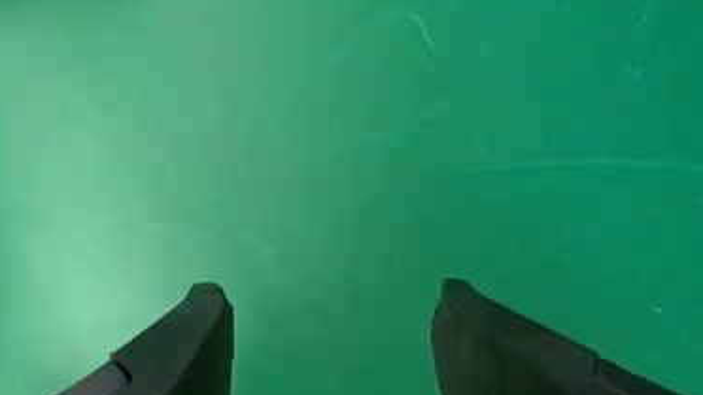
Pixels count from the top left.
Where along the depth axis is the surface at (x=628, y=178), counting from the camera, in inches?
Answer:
7.0 inches.
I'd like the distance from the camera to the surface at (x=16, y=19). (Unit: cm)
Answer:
16.3 centimeters.
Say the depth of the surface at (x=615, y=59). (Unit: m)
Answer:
0.189 meters.
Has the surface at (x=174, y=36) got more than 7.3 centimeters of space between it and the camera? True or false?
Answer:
True.
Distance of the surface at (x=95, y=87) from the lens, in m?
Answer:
0.161 meters.
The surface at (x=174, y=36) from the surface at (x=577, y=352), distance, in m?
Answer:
0.135 meters.
